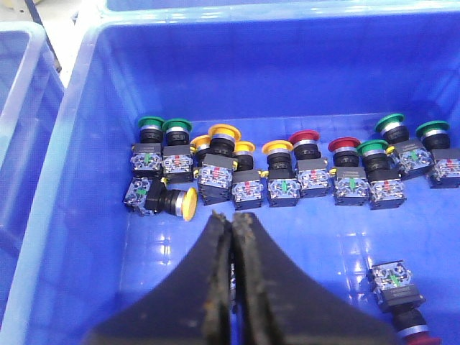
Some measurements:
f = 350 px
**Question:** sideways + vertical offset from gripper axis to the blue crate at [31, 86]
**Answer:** Move 0.174 meters to the left and 0.019 meters up to align with the blue crate at [31, 86].

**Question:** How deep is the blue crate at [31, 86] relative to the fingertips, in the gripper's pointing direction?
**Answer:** 0.226 meters in the pointing direction.

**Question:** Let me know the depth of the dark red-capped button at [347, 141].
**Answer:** 0.422 meters, roughly.

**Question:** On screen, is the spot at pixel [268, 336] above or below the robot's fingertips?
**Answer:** In the picture, the spot at pixel [268, 336] is below the robot's fingertips.

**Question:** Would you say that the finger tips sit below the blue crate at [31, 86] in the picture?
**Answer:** Yes.

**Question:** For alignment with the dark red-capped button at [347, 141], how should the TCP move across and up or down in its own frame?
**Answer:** Aligning the claw with the dark red-capped button at [347, 141] in the gripper's own frame takes 0.143 meters to the right and 0.059 meters down.

